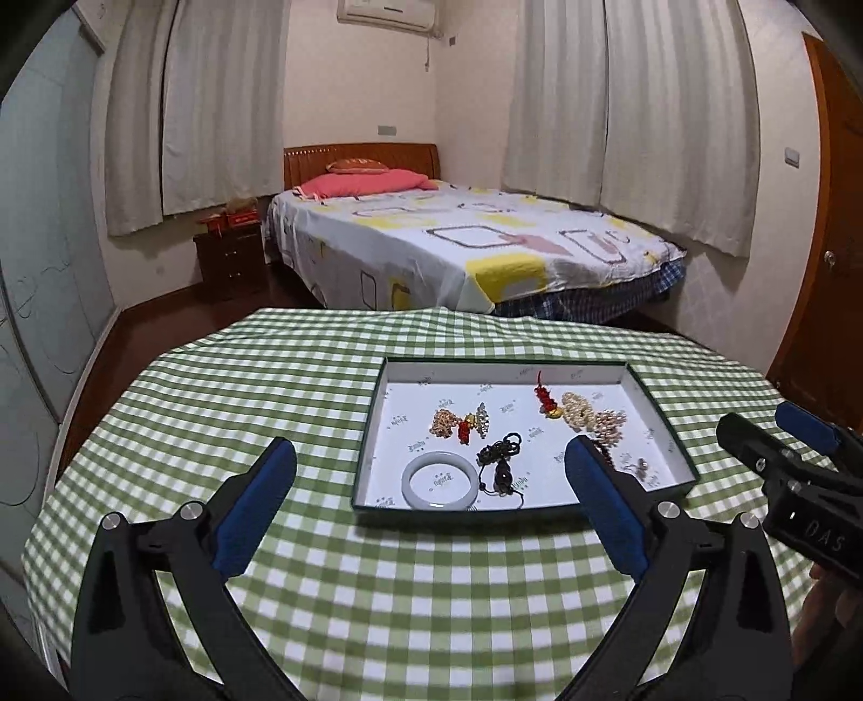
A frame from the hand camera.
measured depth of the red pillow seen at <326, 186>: 73.7 inches.
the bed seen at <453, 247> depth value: 28.8 inches.
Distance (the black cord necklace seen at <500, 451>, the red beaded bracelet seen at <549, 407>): 3.8 inches.
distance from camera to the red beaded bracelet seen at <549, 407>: 14.5 inches.
